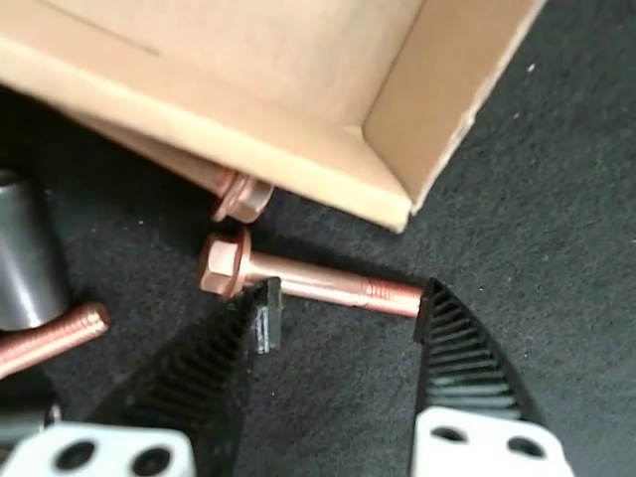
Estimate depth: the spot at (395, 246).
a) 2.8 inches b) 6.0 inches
b) 6.0 inches
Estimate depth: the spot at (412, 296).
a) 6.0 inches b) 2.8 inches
a) 6.0 inches
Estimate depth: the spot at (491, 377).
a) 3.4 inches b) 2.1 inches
a) 3.4 inches
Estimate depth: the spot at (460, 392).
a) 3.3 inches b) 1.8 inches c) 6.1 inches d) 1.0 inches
a) 3.3 inches
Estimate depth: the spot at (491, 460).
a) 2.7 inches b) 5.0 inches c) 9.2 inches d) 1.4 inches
a) 2.7 inches
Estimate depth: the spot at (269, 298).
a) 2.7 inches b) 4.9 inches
b) 4.9 inches
